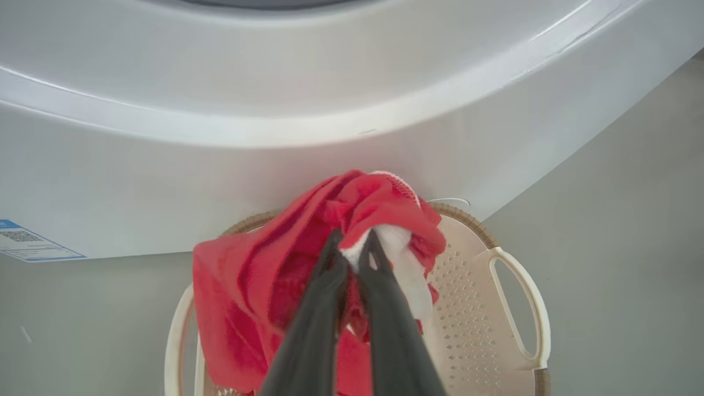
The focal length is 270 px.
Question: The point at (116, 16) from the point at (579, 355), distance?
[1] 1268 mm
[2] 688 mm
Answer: 2

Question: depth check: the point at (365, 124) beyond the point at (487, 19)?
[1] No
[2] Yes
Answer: 2

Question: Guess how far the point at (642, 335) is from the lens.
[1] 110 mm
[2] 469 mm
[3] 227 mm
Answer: 2

